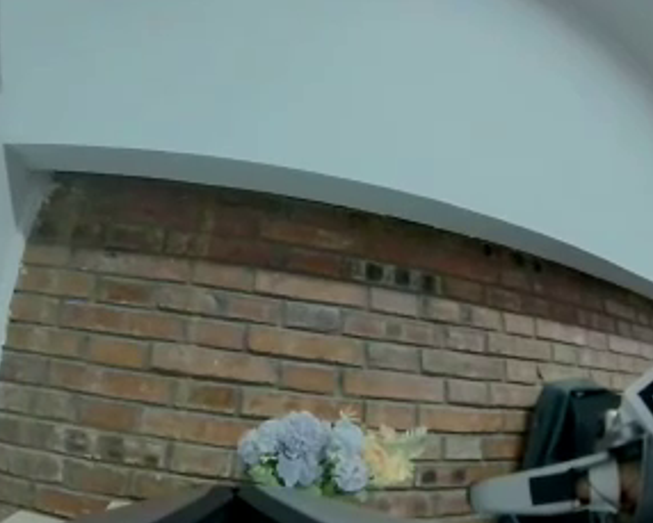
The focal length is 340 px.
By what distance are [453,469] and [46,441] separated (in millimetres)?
797

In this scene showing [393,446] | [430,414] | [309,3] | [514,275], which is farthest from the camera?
[514,275]

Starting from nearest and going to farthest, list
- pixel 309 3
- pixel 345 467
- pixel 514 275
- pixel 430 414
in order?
pixel 345 467
pixel 430 414
pixel 309 3
pixel 514 275

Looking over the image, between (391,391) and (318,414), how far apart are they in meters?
0.158

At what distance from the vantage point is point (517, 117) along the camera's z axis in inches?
34.21

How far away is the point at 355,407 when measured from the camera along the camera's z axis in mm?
629

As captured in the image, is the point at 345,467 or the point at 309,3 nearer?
the point at 345,467

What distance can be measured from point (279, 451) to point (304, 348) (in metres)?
0.254

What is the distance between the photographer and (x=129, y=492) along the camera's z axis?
1.421ft

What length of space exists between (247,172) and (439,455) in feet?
2.185

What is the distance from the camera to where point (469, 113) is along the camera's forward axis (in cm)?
80.0

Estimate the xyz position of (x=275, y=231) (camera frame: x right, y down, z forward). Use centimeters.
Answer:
(-10.2, -6.1, 70.1)

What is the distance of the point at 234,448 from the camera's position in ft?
1.727

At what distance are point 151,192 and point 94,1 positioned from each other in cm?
50.6

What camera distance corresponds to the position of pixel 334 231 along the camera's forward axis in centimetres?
74.6

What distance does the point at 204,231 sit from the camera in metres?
0.650

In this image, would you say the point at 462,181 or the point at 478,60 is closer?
the point at 462,181

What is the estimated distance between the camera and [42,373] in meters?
0.447

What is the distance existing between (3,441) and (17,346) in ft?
0.602

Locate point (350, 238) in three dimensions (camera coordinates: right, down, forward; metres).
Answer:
(0.051, -0.048, 0.754)

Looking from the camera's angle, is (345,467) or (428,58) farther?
(428,58)

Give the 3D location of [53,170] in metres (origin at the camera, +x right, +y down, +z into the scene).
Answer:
(-0.514, -0.201, 0.532)

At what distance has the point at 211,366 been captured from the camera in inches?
22.22
